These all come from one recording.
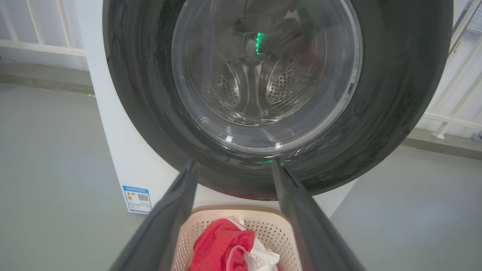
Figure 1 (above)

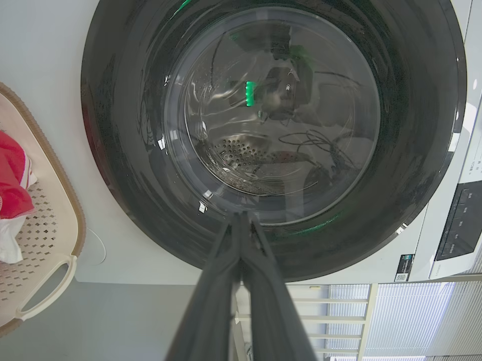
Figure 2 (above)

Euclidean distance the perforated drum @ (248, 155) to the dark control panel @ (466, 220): 347 millimetres
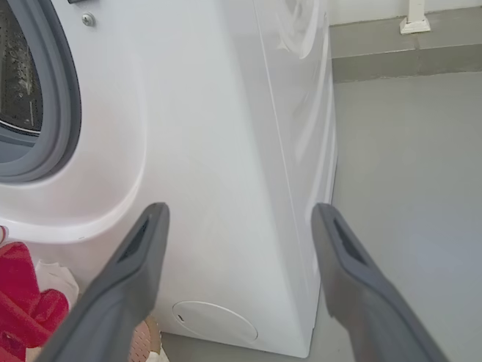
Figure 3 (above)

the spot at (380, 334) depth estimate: 64 millimetres
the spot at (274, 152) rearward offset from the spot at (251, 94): 51 millimetres
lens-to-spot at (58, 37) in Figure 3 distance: 234 millimetres
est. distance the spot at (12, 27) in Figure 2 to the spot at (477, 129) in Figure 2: 599 millimetres
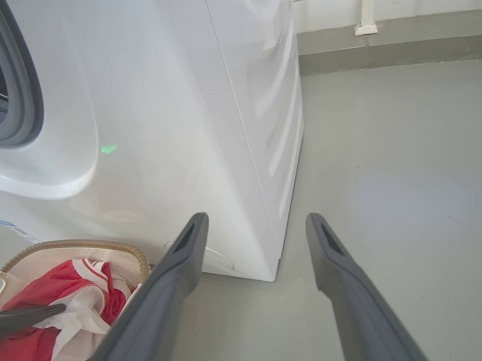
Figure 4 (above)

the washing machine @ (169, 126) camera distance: 174 millimetres
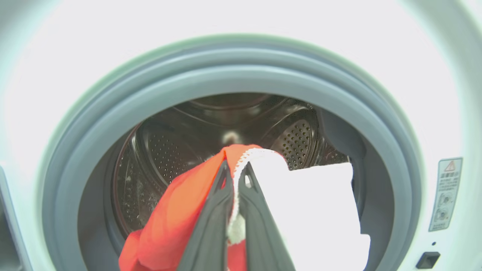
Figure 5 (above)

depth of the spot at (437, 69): 116 millimetres
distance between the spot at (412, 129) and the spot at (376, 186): 62 millimetres
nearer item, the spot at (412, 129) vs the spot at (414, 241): The spot at (412, 129)
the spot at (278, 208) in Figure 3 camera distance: 282 millimetres
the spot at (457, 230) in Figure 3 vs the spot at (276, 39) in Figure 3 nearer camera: The spot at (276, 39) in Figure 3
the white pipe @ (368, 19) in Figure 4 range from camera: 689 millimetres
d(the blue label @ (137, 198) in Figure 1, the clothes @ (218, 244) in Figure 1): 251 millimetres
